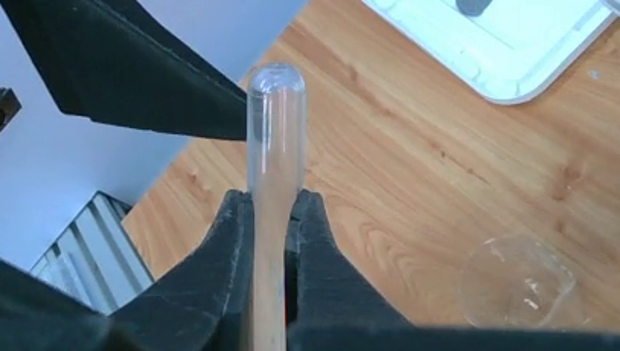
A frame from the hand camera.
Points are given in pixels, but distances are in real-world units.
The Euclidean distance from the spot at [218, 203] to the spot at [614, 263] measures 33 cm.
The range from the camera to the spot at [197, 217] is 61 cm.
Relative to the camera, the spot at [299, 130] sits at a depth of 14 cm.
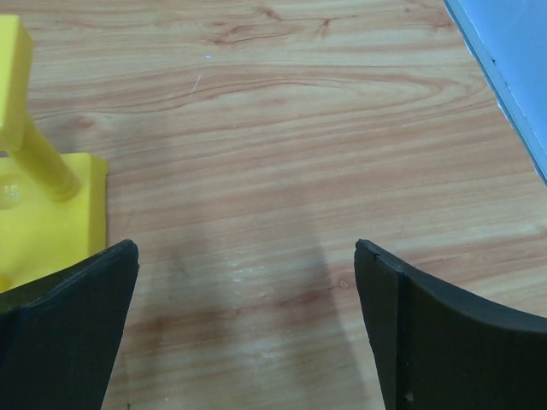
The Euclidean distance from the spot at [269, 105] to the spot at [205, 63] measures 5 cm.
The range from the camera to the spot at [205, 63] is 22 cm.
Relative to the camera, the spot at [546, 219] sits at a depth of 22 cm.
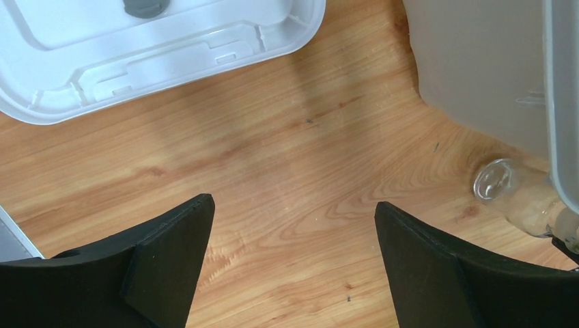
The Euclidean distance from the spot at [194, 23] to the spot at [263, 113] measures 7 cm.
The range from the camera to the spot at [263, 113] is 22 cm.
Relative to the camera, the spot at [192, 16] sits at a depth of 19 cm.
